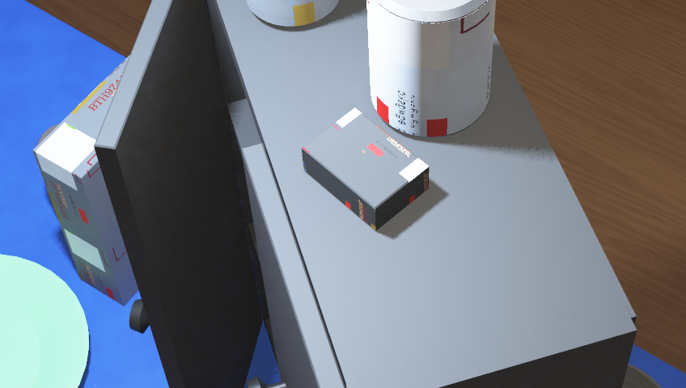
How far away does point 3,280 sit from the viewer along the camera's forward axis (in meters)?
1.384

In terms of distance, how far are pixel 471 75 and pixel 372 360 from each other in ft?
0.581

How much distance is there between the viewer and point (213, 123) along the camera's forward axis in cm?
105.7

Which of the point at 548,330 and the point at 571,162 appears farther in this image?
the point at 571,162

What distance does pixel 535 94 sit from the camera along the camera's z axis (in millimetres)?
2512

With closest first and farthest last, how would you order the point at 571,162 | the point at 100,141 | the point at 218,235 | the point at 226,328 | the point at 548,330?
1. the point at 548,330
2. the point at 100,141
3. the point at 218,235
4. the point at 226,328
5. the point at 571,162

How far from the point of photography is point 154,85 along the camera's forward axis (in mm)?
894

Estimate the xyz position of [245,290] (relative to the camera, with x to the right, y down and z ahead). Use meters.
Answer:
(-0.090, 0.090, 1.256)

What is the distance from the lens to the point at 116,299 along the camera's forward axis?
1373 mm

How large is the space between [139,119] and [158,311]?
17.9cm

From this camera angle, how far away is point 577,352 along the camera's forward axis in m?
0.742

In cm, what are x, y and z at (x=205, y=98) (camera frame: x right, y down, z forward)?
(-10.4, -7.2, 102.3)

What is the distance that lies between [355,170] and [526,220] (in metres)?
0.104

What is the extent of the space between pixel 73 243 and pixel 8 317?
111 millimetres

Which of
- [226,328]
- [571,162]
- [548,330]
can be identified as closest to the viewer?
[548,330]

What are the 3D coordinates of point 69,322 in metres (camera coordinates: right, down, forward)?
(-0.272, 0.128, 1.347)

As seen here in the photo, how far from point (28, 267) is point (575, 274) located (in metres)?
0.767

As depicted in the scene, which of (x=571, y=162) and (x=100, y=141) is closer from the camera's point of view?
(x=100, y=141)

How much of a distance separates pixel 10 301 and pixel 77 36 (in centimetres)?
37.1

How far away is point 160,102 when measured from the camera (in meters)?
0.914

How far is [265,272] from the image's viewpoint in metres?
0.906

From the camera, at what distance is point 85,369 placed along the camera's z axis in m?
1.334
